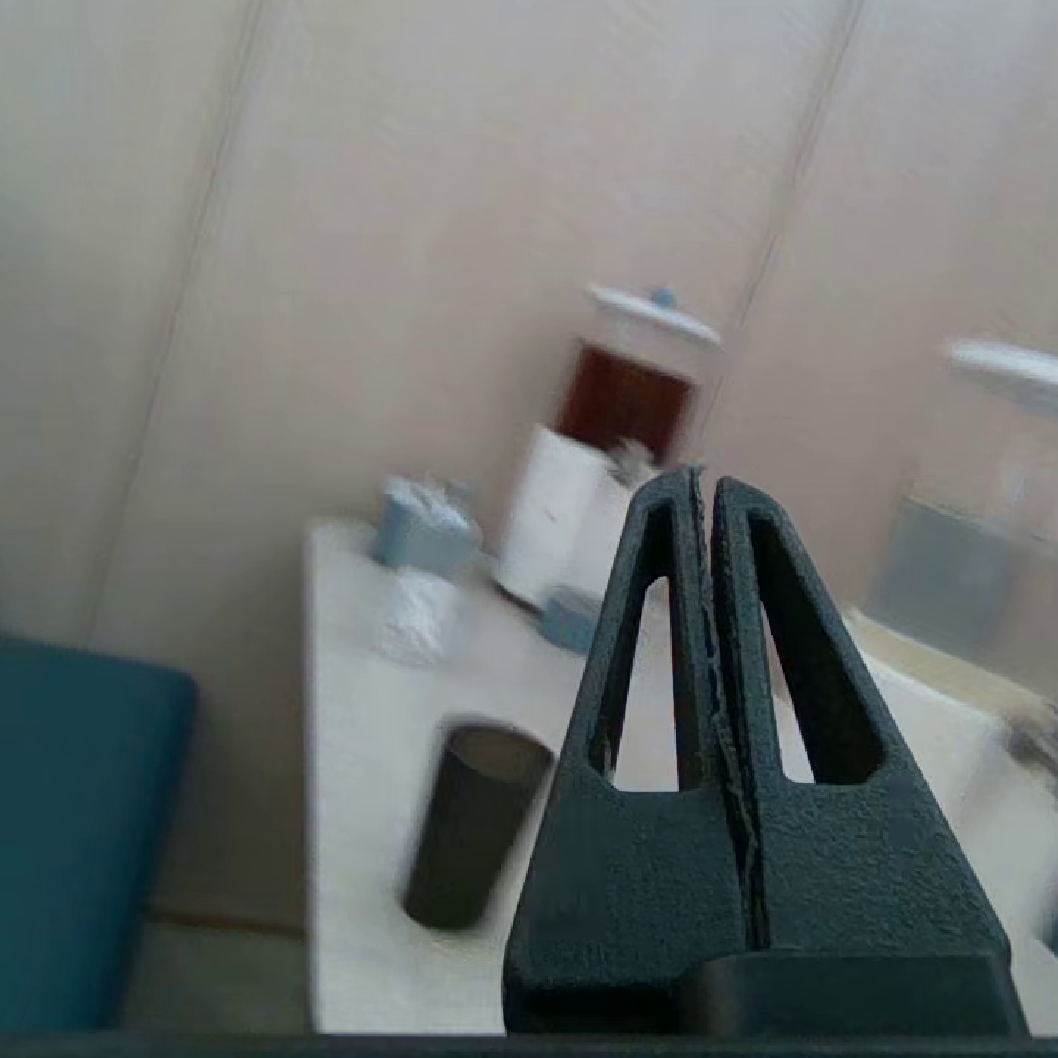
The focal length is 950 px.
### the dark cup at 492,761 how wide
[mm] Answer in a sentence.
The true width of the dark cup at 492,761 is 57 mm.

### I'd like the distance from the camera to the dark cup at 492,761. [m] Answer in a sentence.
The dark cup at 492,761 has a depth from the camera of 0.629 m.

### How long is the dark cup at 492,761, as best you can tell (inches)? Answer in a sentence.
Lengthwise, the dark cup at 492,761 comes in at around 5.2 in.

